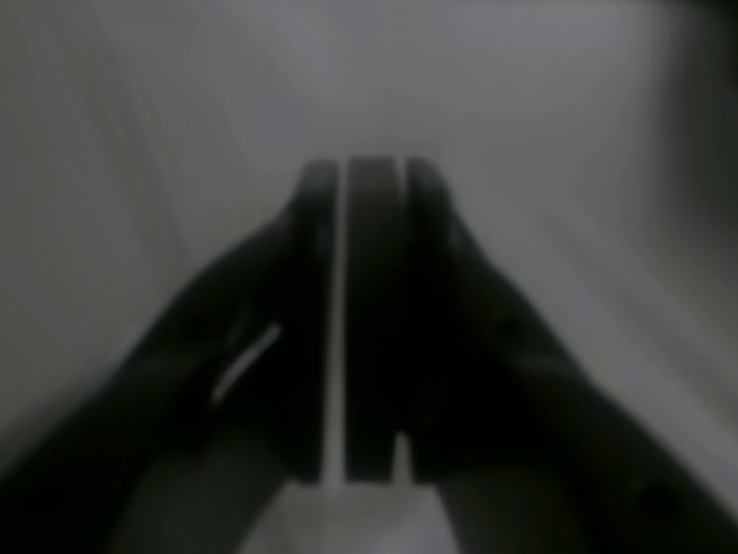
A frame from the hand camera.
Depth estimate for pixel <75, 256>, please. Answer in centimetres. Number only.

13.0

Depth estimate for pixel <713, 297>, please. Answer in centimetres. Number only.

16.9

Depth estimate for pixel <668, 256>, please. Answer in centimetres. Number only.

16.6

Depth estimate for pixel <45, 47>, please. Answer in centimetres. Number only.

13.0

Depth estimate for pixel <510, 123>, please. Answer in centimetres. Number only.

15.5

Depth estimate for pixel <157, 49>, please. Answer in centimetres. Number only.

13.5

